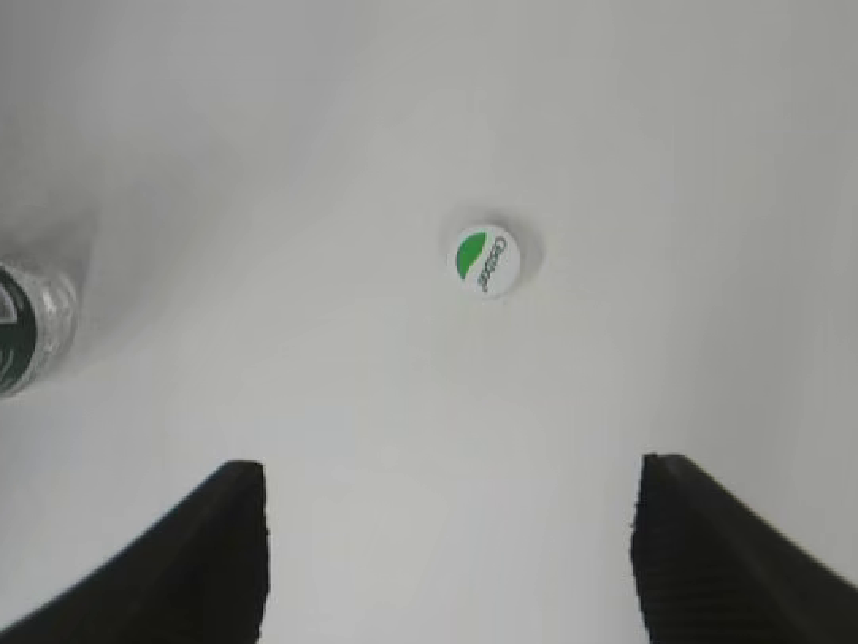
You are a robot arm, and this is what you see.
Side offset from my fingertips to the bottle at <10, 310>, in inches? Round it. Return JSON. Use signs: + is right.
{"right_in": -6}
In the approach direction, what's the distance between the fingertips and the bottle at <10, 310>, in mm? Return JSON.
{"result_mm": 180}
